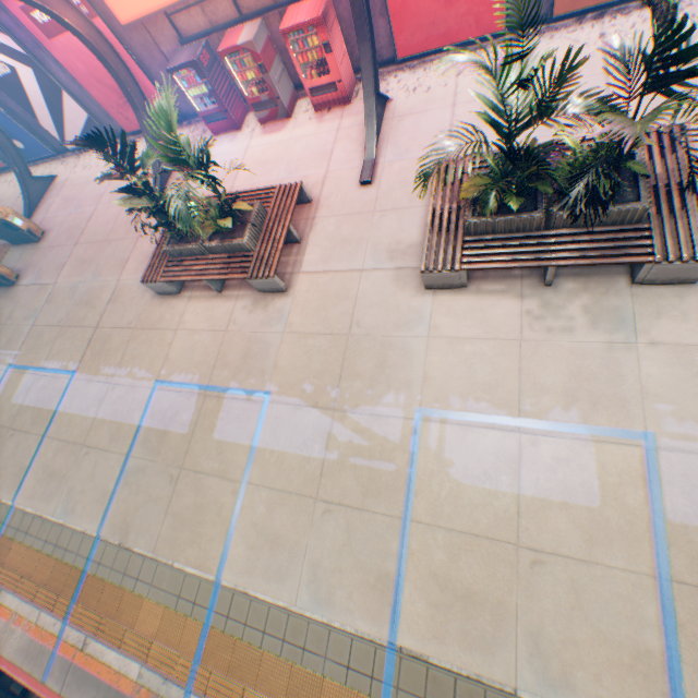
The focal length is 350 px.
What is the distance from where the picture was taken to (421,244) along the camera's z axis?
7.05 meters

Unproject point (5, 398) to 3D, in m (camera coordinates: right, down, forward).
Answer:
(-9.59, 1.39, 9.76)

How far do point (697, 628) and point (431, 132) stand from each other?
9.44 m

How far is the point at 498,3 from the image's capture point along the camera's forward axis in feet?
25.8

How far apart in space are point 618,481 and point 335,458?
4.00m

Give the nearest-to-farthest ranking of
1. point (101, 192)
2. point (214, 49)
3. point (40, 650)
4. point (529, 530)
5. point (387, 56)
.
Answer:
1. point (529, 530)
2. point (40, 650)
3. point (387, 56)
4. point (214, 49)
5. point (101, 192)

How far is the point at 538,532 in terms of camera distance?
4.62 meters

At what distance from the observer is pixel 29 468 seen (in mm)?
8344

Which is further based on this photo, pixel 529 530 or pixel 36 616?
pixel 36 616

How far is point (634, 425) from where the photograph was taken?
15.5 ft

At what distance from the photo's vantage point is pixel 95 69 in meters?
11.0

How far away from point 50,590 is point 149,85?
13908 mm

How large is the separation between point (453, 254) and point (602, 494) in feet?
14.7

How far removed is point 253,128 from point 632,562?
43.4 feet

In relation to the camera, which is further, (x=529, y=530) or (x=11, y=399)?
(x=11, y=399)

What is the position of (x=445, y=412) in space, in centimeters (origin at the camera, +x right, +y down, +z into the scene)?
(155, 103, 562)

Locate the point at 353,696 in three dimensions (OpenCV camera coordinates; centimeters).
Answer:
(6, 460, 462)

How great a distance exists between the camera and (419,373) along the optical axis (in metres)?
6.02

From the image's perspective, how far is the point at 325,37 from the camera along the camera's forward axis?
8.29 m

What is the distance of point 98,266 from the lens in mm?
10805

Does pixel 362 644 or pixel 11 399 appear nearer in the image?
pixel 362 644

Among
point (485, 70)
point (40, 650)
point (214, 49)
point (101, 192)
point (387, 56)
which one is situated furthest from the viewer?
point (101, 192)

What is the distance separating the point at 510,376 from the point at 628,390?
4.94 ft
